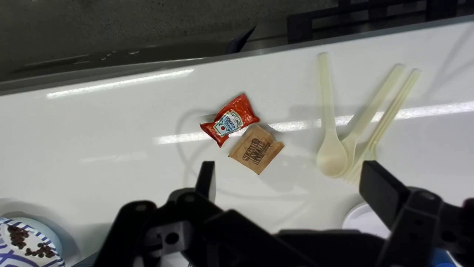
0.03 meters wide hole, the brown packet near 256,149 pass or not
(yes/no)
No.
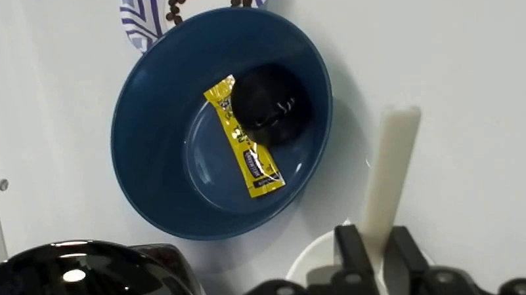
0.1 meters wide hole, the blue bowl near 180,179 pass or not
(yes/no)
No.
